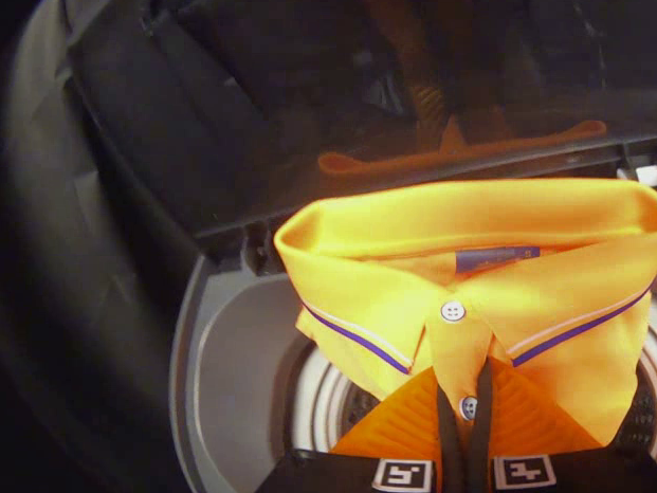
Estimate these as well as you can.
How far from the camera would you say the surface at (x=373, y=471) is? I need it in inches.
roughly 2.7 in
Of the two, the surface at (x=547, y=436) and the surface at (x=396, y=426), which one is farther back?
the surface at (x=396, y=426)
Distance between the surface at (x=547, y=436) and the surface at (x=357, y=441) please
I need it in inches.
roughly 2.3 in
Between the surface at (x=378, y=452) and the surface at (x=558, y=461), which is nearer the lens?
the surface at (x=558, y=461)
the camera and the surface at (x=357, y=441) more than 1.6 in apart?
yes
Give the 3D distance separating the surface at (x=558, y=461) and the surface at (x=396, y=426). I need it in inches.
roughly 2.0 in
